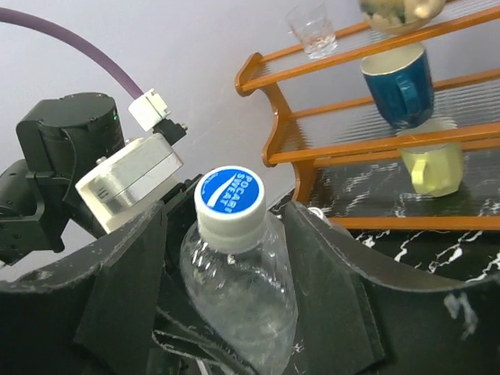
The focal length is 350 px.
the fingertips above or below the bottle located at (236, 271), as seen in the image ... above
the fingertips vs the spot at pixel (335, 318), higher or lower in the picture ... higher
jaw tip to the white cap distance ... 10 mm
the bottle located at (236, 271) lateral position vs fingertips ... right 6 mm
